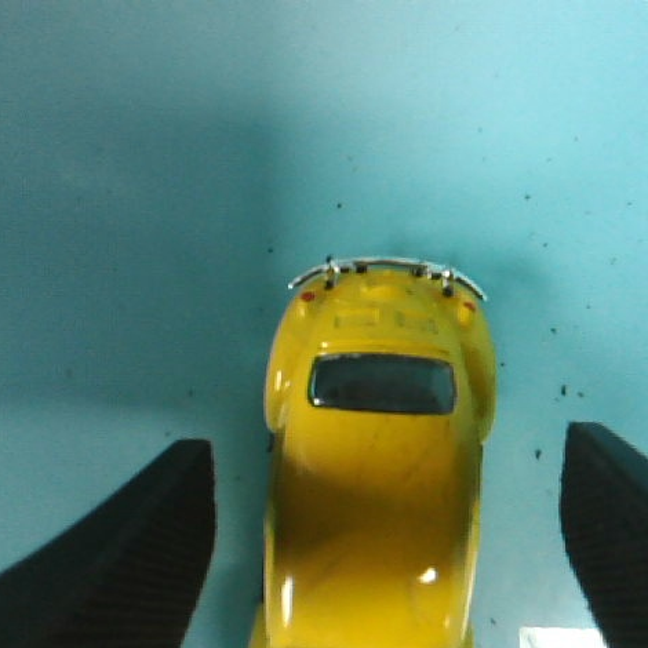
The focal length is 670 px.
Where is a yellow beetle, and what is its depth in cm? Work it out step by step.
Position in the image: (379, 389)
Endpoints: (273, 456), (480, 469)
Span in pixels = √((480 - 273)² + (469 - 456)²) = 207 px
Physical span ≈ 3.8 cm
Depth = focal length × physical span / span in pixels = 670 × 3.8 / 207 = 12.3 cm
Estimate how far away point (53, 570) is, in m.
0.07
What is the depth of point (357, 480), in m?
0.12
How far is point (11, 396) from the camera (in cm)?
16.1
